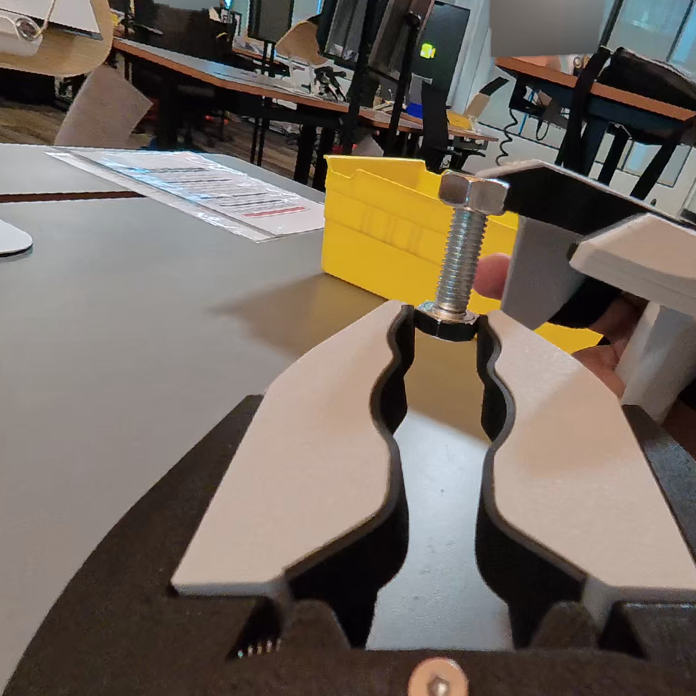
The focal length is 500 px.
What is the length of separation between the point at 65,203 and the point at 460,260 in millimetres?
479

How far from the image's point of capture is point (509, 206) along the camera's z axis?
5.41 inches

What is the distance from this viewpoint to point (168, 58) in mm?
2224

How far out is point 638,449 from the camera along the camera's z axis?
75 mm

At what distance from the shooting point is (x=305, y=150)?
10.757 ft

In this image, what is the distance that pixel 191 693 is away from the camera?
5.4 centimetres

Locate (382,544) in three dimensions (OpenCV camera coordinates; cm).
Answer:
(0.6, 2.8, 7.2)

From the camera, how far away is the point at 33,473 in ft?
0.750

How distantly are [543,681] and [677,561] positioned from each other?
2.6 cm

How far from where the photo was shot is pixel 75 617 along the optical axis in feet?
0.223

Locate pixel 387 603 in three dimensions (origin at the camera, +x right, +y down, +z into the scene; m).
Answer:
(0.019, 0.099, 0.194)

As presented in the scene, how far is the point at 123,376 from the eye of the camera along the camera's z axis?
295 mm

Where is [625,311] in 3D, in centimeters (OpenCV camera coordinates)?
(10.7, -1.3, 17.4)

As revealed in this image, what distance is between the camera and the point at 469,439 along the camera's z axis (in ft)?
0.965
